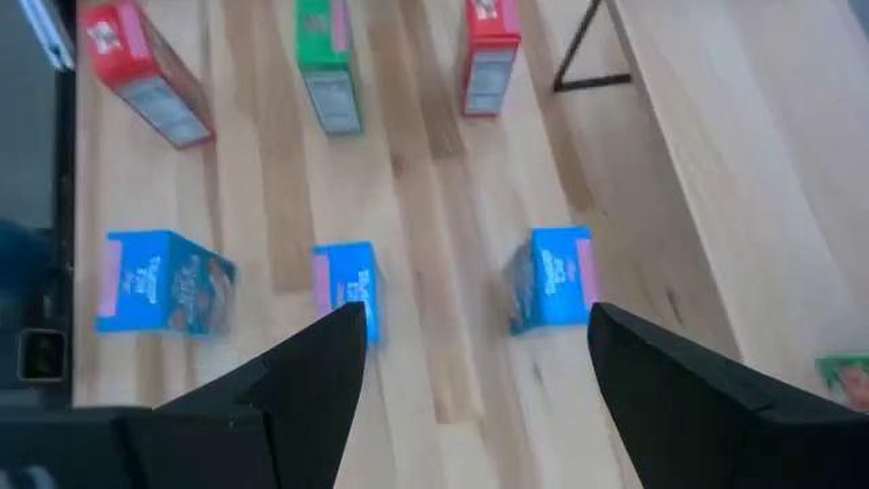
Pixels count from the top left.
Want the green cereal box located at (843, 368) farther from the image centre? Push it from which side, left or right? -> left
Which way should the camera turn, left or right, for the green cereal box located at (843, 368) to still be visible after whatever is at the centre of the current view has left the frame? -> right
